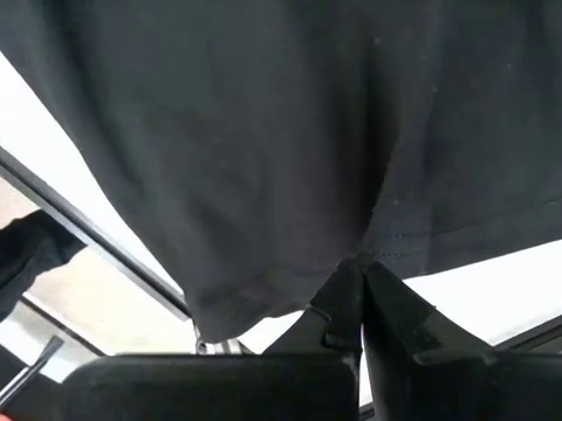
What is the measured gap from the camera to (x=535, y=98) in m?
0.124

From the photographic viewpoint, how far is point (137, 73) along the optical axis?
15.0 cm

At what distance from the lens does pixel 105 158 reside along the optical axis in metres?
0.167

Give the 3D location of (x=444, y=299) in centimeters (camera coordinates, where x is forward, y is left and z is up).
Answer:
(17.8, -8.0, -4.4)

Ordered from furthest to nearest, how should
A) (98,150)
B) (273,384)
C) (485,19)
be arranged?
1. (98,150)
2. (485,19)
3. (273,384)

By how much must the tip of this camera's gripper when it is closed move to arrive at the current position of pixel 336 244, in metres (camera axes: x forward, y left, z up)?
(0.054, -0.002, 0.004)

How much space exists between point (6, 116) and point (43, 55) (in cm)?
5.9

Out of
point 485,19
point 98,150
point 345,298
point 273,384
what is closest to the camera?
point 273,384

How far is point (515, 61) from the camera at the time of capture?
0.120 metres

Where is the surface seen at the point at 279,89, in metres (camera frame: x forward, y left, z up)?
(0.138, 0.000, 0.044)

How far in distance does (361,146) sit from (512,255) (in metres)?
0.086

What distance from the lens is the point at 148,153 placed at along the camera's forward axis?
0.532 ft

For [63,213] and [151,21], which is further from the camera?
[63,213]

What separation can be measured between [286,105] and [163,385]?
0.386 feet

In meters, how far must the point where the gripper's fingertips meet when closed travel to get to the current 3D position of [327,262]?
0.059

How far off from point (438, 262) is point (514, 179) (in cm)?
4.7

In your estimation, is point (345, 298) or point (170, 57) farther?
point (170, 57)

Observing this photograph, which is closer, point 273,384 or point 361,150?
point 273,384

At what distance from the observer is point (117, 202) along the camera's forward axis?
0.578ft

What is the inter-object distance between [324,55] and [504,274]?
4.90 inches

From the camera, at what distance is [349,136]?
142 millimetres

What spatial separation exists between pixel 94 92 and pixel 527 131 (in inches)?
6.52

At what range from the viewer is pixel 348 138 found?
142 mm

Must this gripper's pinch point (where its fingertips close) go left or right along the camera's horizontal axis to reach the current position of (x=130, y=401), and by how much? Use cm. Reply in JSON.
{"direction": "left", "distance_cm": 3.6}

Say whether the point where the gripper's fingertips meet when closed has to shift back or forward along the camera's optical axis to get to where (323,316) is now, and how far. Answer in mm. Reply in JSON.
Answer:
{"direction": "back", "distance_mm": 38}

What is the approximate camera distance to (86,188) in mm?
199

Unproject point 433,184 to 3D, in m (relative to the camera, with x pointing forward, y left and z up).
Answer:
(0.144, -0.060, 0.010)
